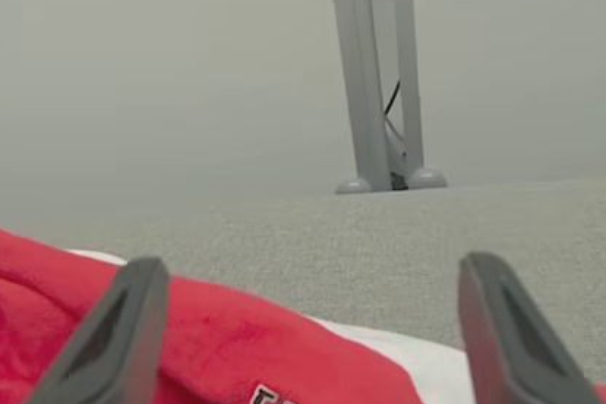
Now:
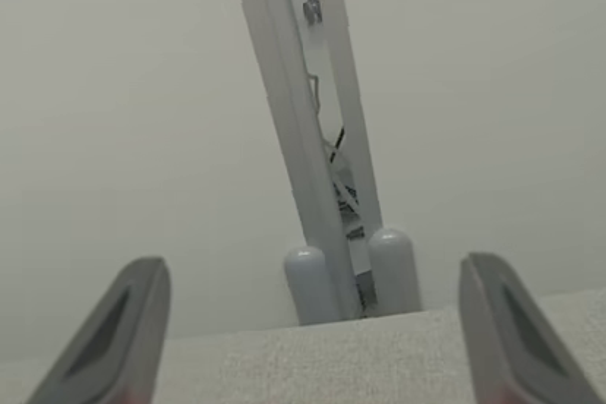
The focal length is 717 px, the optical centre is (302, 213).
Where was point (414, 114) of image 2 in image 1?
[458, 69]
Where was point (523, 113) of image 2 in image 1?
[548, 75]
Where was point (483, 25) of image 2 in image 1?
out of view
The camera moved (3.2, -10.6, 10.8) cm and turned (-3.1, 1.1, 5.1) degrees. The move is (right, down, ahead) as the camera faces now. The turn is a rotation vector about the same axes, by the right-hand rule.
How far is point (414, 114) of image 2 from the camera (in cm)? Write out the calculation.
Match in image 1: (458, 69)
Lens distortion: small
Corrected for the turn = (458, 69) rotated by (3.1, -1.1, -5.1) degrees = (430, 16)
Parallax in y = 16 - 114 = -98 px
Pixels from centre = 16 - 213 = -197 px
Depth = (focal length * move down - pixels from centre * move ahead) / parallax = (717 * (-10.6) - (-197) * 10.8) / (-98) = (-7600.2 - (-2127.6)) / (-98) = -5472.6 / (-98) = 55.8 cm
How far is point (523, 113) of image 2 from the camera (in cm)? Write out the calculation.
Match in image 1: (548, 75)
Lens distortion: small
Corrected for the turn = (548, 75) rotated by (3.1, -1.1, -5.1) degrees = (521, 14)
Parallax in y = 14 - 113 = -99 px
Pixels from centre = 14 - 213 = -199 px
Depth = (focal length * move down - pixels from centre * move ahead) / parallax = (717 * (-10.6) - (-199) * 10.8) / (-99) = (-7600.2 - (-2149.2)) / (-99) = -5451 / (-99) = 55.1 cm
